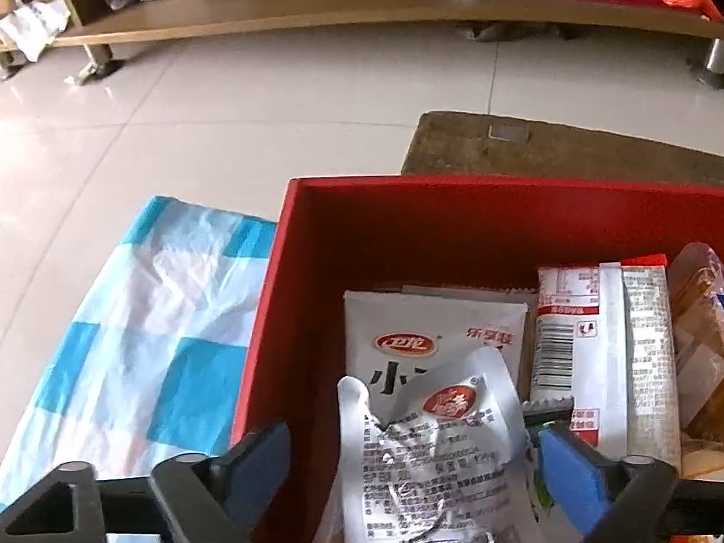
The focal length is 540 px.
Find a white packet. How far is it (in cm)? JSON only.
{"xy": [437, 506], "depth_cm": 14.1}
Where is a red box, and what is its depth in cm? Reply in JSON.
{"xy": [392, 232], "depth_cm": 23.4}
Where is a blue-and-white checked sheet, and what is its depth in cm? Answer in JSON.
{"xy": [139, 385], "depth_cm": 24.0}
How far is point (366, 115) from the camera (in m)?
0.728
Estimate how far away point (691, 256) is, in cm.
23.3
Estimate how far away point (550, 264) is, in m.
0.244
